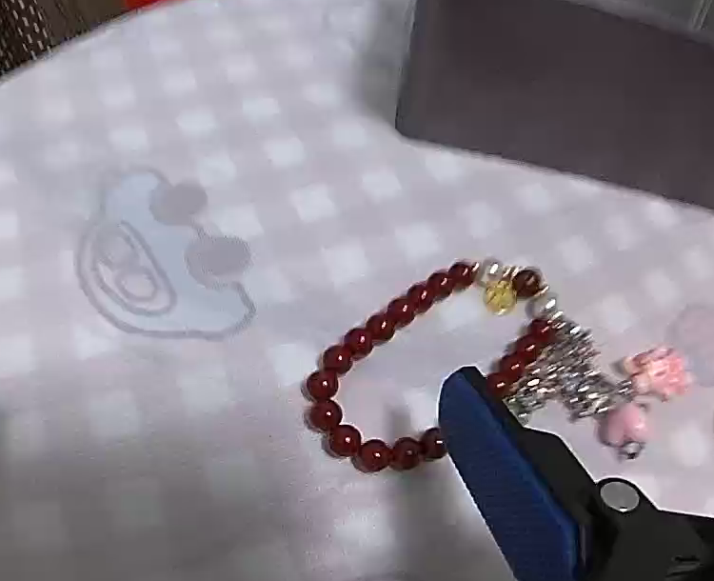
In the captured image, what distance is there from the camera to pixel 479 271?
0.17 m

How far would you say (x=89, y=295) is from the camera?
15.1cm

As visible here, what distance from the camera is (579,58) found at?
0.16 metres

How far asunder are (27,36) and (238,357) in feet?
1.47

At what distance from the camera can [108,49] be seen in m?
0.21

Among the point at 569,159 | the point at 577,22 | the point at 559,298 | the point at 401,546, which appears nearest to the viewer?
the point at 401,546

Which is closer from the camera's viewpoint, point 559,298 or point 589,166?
point 559,298

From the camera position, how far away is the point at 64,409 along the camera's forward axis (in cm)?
13.2

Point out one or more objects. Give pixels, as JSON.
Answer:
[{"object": "red bead bracelet", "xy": [413, 372]}]

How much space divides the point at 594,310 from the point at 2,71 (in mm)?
517

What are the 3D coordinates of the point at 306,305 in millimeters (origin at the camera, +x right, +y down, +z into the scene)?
(-14, 4, 160)

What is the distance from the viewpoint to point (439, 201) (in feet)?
0.61

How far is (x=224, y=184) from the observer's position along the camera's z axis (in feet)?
0.59

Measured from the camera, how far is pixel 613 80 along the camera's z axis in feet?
0.54

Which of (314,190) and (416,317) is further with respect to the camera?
(314,190)

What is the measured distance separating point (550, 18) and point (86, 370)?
16.2 centimetres

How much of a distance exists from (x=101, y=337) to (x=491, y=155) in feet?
0.46

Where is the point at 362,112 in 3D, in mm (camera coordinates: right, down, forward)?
(3, -63, 205)
